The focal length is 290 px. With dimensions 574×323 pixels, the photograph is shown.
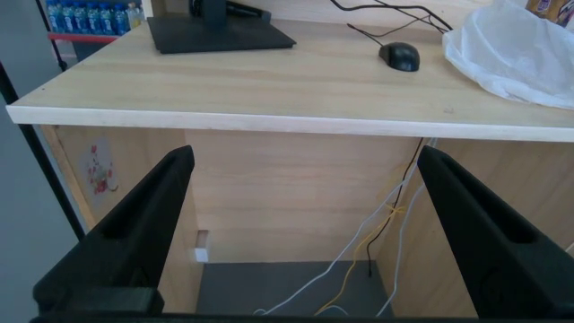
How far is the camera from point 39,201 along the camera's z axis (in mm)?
1324

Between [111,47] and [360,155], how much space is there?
73.1 cm

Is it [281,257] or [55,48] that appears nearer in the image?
[281,257]

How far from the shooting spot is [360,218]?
114.6 centimetres

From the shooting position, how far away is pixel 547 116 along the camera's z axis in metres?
0.372

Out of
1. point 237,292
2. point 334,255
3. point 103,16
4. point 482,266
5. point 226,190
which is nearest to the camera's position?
point 482,266

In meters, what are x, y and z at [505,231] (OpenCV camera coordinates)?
(0.067, 0.019, 0.091)

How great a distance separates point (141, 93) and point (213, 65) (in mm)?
129

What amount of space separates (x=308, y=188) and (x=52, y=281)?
0.973 metres

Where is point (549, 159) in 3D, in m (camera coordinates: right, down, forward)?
(0.512, -0.020, 0.578)

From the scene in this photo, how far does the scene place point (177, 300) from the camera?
875 millimetres

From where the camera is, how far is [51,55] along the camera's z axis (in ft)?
5.595

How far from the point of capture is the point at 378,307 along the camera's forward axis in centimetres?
117.4

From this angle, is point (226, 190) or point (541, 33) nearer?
point (541, 33)

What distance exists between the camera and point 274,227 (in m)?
1.152

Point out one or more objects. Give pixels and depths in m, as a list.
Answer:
- black mouse (400, 56): 0.479 m
- bag (515, 54): 0.400 m

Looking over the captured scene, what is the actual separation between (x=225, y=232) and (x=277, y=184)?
0.319m

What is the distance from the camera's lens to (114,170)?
46.9 cm
